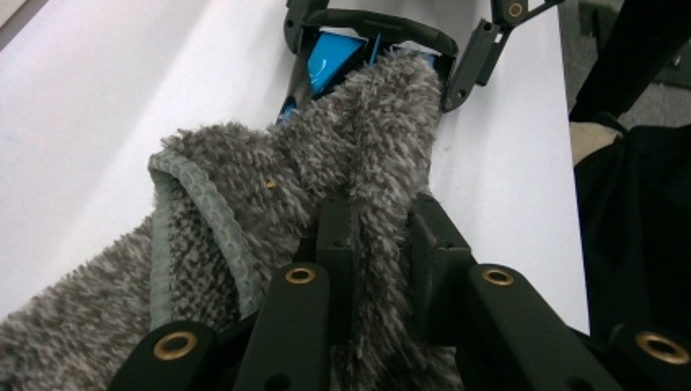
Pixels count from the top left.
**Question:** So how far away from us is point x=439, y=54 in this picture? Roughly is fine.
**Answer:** The camera is 16 cm from point x=439, y=54.

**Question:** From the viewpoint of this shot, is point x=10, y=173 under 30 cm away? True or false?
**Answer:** true

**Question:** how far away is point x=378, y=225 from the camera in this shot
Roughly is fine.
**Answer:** Point x=378, y=225 sits about 9 cm away.

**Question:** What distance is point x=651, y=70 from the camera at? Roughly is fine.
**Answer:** That's 37 cm.

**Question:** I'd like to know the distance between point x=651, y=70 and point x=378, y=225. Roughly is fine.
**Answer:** About 44 cm, straight-line.

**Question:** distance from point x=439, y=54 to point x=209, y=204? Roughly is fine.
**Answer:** Looks like 12 cm.

